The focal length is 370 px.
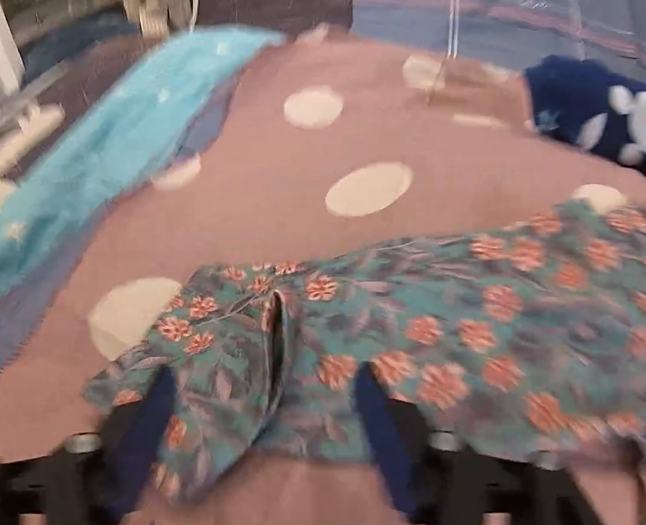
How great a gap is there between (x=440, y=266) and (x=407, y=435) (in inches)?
5.13

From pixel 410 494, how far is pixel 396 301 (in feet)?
0.405

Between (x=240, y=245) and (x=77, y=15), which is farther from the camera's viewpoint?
(x=77, y=15)

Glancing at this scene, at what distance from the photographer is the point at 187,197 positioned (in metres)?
0.302

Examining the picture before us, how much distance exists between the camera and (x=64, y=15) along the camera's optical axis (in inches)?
82.75

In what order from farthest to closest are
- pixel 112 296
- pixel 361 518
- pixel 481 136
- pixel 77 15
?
1. pixel 77 15
2. pixel 481 136
3. pixel 112 296
4. pixel 361 518

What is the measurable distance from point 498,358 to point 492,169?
0.564 feet

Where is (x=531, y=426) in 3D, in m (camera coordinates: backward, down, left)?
(-0.124, 0.065, -0.089)

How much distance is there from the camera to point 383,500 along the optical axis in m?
0.114

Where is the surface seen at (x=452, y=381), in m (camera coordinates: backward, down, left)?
(-0.147, 0.050, -0.057)

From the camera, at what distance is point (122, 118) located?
377 millimetres

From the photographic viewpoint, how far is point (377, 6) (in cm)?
71.1

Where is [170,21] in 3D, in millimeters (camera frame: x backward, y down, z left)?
(-861, -726, 421)

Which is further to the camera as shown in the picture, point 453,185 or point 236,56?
point 236,56

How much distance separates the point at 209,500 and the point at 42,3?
3852 mm

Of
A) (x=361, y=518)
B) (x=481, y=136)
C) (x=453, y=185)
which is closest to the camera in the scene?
(x=361, y=518)

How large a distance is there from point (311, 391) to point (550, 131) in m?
0.332

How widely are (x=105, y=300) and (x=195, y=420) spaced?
0.124 metres

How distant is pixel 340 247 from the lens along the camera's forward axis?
0.762ft

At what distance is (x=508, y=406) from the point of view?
13.2 centimetres

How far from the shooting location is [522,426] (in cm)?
12.5

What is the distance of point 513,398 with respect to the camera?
0.443 feet

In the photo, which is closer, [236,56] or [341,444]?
[341,444]
